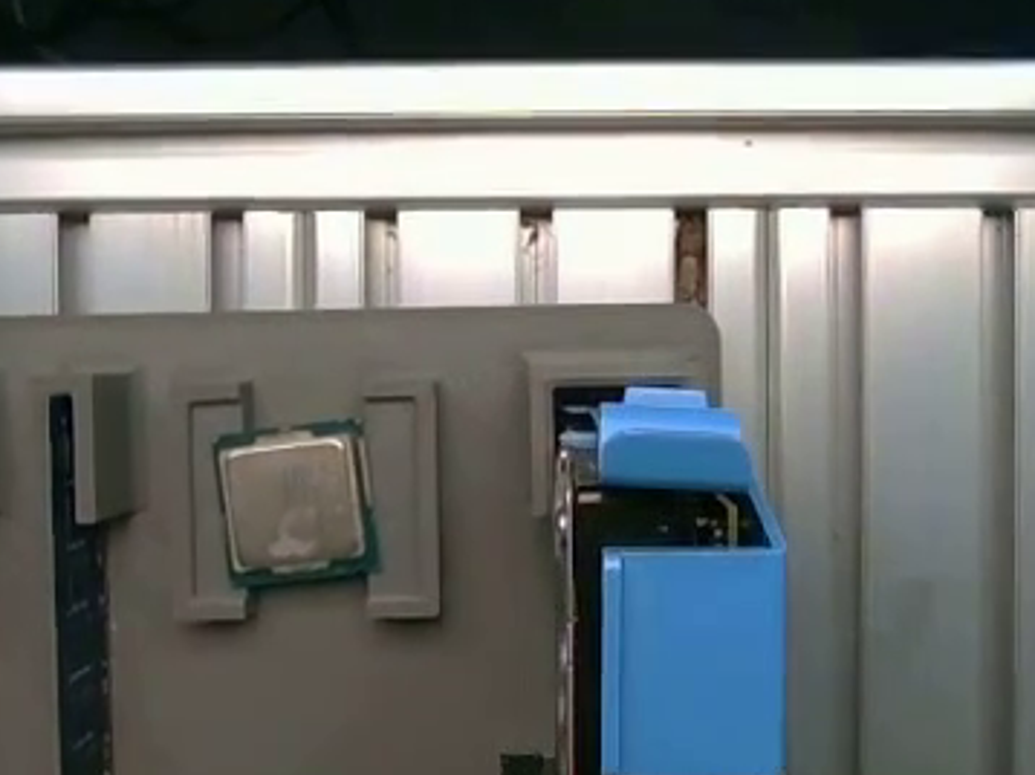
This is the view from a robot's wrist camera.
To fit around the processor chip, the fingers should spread 0.034 m.
